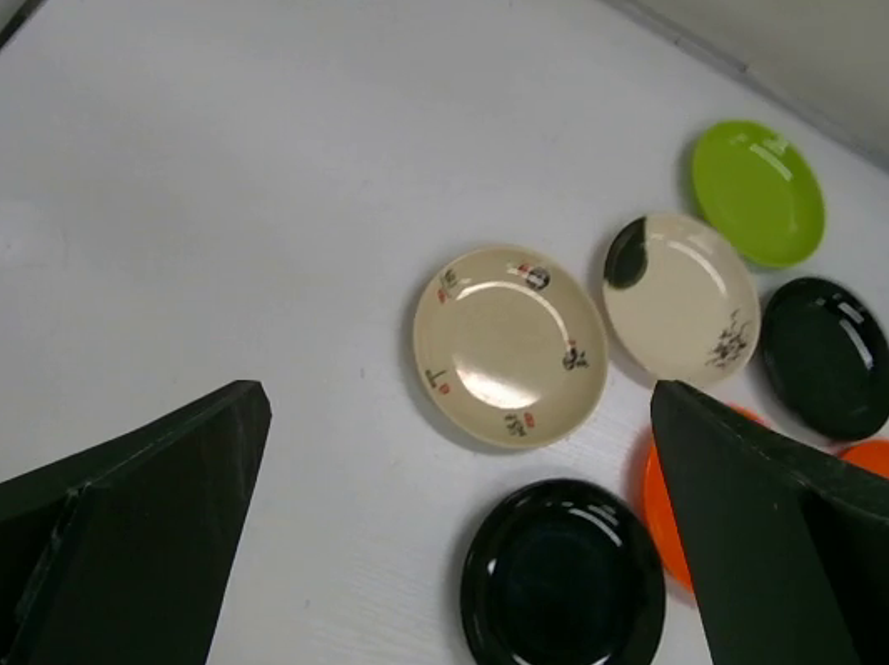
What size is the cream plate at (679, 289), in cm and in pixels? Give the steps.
True span ~ 14.9 cm
Edge pixels: (640, 218), (721, 379)
Apparent span = sqrt((721 - 640)**2 + (379 - 218)**2) = 180 px
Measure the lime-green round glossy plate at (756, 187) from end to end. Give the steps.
True span ~ 14.8 cm
Edge pixels: (702, 136), (814, 248)
Apparent span = sqrt((814 - 702)**2 + (248 - 136)**2) = 158 px
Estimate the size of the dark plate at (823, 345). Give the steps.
True span ~ 14.9 cm
Edge pixels: (768, 300), (886, 417)
Apparent span = sqrt((886 - 768)**2 + (417 - 300)**2) = 166 px
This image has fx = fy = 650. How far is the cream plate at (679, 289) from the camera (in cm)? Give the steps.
Depth = focal length * true span / apparent span = 650 * 14.9 / 180 = 53.8 cm
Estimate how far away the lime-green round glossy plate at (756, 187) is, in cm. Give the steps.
Depth = focal length * true span / apparent span = 650 * 14.8 / 158 = 60.9 cm
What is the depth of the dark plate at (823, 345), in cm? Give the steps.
Depth = focal length * true span / apparent span = 650 * 14.9 / 166 = 58.3 cm
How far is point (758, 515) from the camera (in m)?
0.096
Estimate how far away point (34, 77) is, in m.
0.428
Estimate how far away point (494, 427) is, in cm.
45.6
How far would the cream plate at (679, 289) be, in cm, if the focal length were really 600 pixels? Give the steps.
Depth = focal length * true span / apparent span = 600 * 14.9 / 180 = 49.7 cm
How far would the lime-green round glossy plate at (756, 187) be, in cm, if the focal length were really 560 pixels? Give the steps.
Depth = focal length * true span / apparent span = 560 * 14.8 / 158 = 52.5 cm
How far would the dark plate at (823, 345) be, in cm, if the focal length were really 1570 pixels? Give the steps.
Depth = focal length * true span / apparent span = 1570 * 14.9 / 166 = 140.9 cm
